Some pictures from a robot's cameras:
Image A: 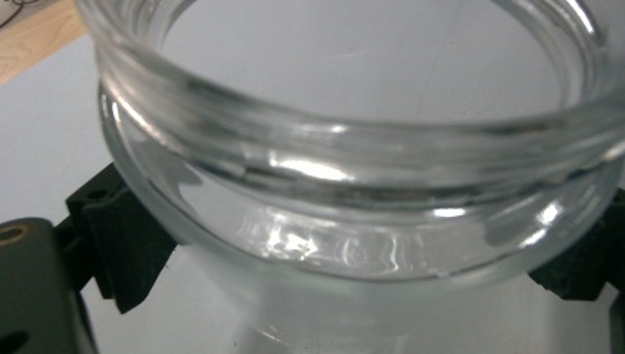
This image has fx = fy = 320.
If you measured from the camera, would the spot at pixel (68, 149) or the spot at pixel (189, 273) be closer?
the spot at pixel (189, 273)

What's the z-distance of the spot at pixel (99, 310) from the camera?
160 mm

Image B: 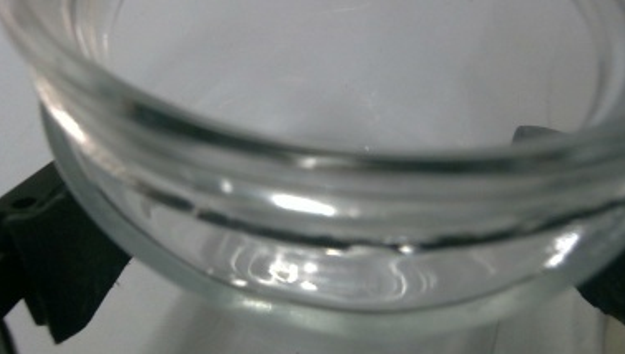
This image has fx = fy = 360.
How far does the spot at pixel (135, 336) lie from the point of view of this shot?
112 mm

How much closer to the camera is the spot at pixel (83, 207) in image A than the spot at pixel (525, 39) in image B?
117 mm

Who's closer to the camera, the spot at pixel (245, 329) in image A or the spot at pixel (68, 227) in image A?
the spot at pixel (68, 227) in image A

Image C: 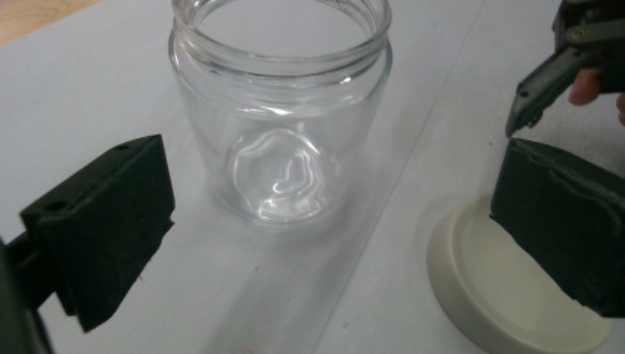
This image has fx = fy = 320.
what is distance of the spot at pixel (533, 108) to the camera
143 mm

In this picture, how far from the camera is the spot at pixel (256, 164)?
197 mm

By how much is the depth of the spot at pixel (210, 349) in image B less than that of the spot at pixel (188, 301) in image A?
54 mm

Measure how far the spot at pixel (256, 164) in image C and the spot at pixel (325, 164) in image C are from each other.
42 mm

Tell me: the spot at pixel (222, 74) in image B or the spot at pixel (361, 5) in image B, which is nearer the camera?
the spot at pixel (222, 74) in image B

